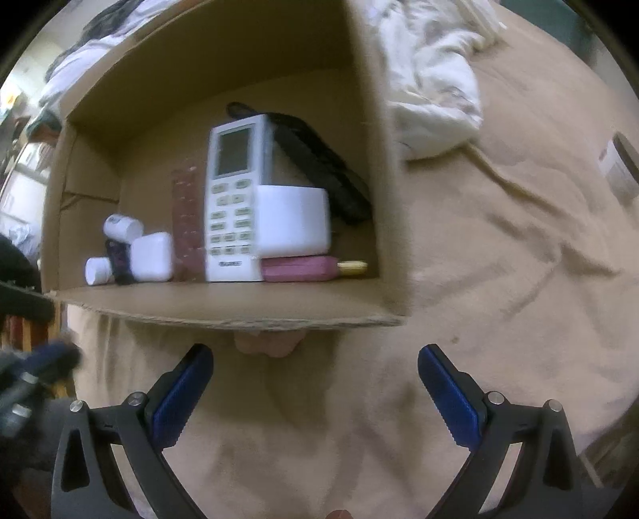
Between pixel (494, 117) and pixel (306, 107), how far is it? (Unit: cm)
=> 16.7 cm
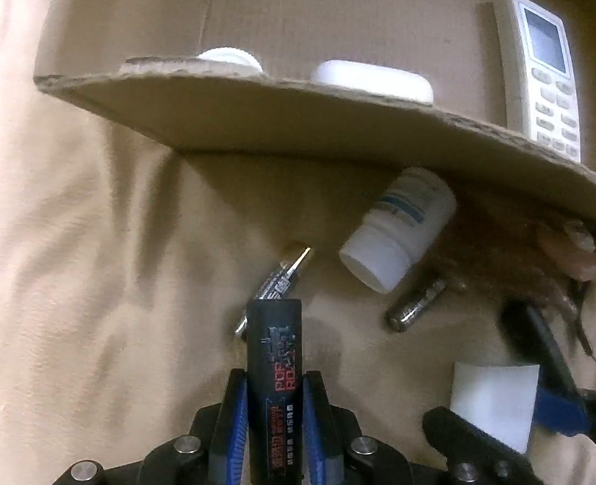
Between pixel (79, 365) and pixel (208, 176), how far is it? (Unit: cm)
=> 8.9 cm
